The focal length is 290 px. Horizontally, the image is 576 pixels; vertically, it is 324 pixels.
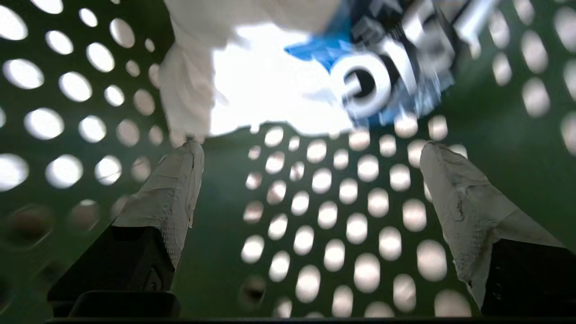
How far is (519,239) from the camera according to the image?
0.069 metres

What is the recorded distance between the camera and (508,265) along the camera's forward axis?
2.65 inches

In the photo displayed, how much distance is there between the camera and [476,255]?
0.080 m

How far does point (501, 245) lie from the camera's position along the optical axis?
6.9 centimetres

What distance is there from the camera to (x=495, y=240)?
0.233 ft

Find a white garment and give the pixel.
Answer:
(252, 76)
